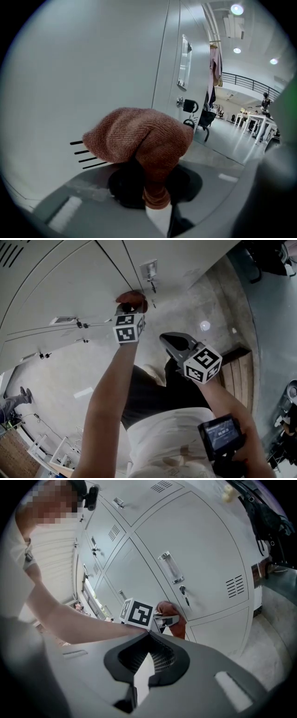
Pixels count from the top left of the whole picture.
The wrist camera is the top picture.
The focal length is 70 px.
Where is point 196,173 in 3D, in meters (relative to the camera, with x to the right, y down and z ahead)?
(0.039, 0.045, 0.043)

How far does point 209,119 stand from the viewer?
2.235 ft

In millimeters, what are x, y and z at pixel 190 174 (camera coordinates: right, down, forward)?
(35, 47, 46)

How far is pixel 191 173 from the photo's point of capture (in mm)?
46

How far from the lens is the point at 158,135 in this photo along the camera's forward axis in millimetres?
68

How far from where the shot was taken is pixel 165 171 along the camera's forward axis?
6.3cm

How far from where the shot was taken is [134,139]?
2.58 inches

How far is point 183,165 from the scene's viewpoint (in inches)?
2.35

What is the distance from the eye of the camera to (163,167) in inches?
2.49

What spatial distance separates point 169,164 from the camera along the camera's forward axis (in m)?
0.063
